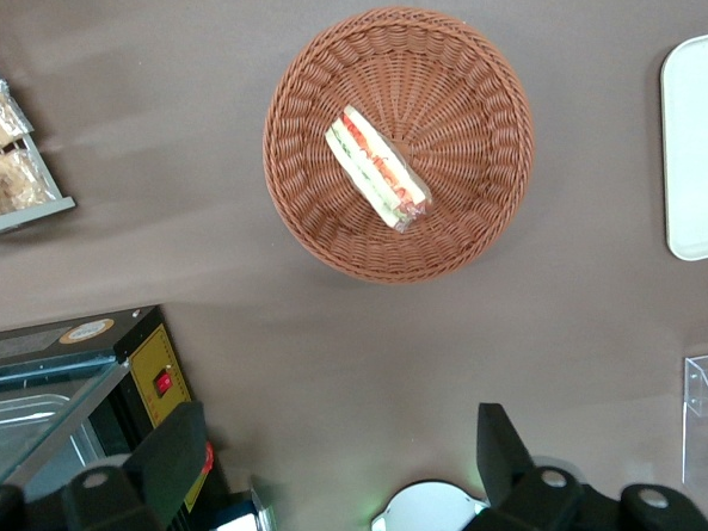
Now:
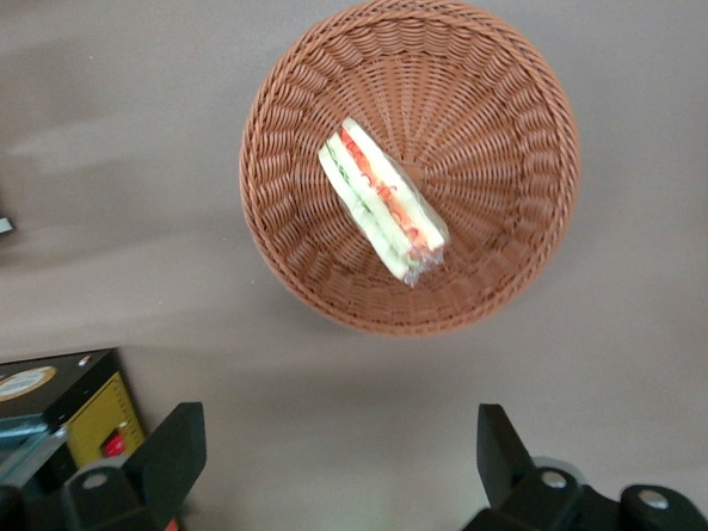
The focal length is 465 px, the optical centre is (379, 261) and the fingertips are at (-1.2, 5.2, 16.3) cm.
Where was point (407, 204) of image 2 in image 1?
[396, 170]
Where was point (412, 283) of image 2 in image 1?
[402, 230]
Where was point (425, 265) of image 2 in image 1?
[412, 216]
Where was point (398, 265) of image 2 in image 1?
[390, 216]
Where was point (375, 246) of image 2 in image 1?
[372, 203]
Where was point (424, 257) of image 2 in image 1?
[410, 209]
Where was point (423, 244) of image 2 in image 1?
[409, 199]
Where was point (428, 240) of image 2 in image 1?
[413, 197]
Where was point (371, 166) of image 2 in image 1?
[368, 142]
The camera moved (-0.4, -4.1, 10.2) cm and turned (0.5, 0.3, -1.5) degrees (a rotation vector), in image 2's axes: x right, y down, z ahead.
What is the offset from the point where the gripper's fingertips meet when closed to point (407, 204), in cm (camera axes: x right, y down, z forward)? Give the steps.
In image 1: (396, 170)
Lens distortion: small
With the camera's turn undone = (396, 170) rotated by (-0.5, -0.3, 1.5) degrees = (396, 175)
Parallax in y = 175 - 204 = -29 px
Pixels from centre = 175 - 261 = -86 px
Depth = (focal length * move down - pixels from centre * move ahead) / parallax = (465 * (-4.1) - (-86) * 10.2) / (-29) = (-1906.5 - (-877.2)) / (-29) = -1029.3 / (-29) = 35.5 cm
Right of the camera = (x - centre x) * depth / focal length = (407 - 379) * 35.5 / 465 = 2.1 cm
Down from the camera = (y - centre y) * depth / focal length = (204 - 261) * 35.5 / 465 = -4.4 cm
From the fingertips = (right, down, depth) - fingertips = (2.1, -4.4, 35.5) - (-1.2, 5.2, 16.3) = (3.3, -9.6, 19.2) cm
Between the fingers? no
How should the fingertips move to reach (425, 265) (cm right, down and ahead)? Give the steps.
In image 1: (412, 216)
Lens distortion: small
With the camera's turn undone = (412, 216) rotated by (-0.5, -0.3, 1.5) degrees = (411, 221)
Parallax in y = 221 - 265 = -44 px
Pixels from centre = 221 - 261 = -40 px
Depth = (focal length * move down - pixels from centre * move ahead) / parallax = (465 * (-4.1) - (-40) * 10.2) / (-44) = (-1906.5 - (-408)) / (-44) = -1498.5 / (-44) = 34.1 cm
Right of the camera = (x - centre x) * depth / focal length = (425 - 379) * 34.1 / 465 = 3.4 cm
Down from the camera = (y - centre y) * depth / focal length = (265 - 261) * 34.1 / 465 = 0.3 cm
From the fingertips = (right, down, depth) - fingertips = (3.4, 0.3, 34.1) - (-1.2, 5.2, 16.3) = (4.6, -4.9, 17.8) cm
Between the fingers? no
